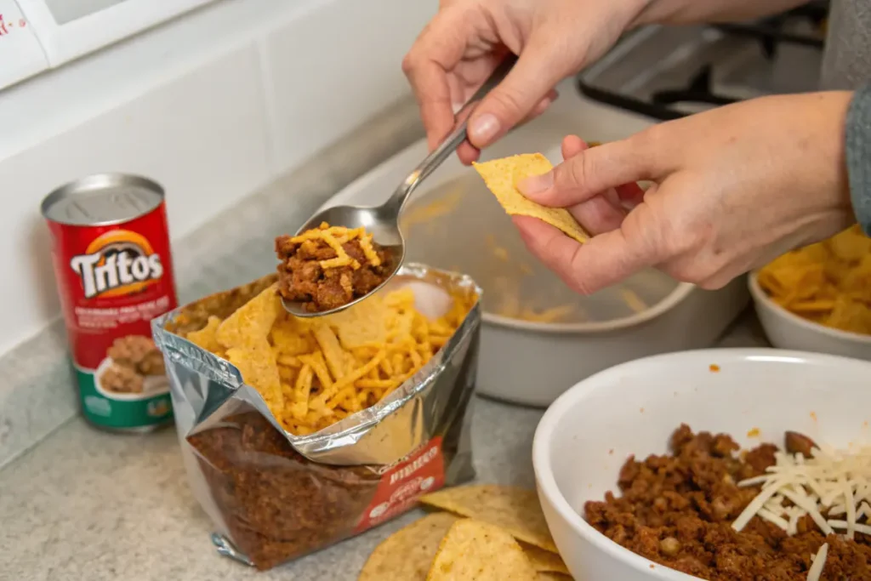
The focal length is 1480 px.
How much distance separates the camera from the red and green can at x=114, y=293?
69.5 cm.
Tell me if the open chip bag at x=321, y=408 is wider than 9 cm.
Yep.
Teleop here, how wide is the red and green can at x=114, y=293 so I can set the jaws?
5.4 cm.
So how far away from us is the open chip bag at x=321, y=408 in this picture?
66.0 cm.
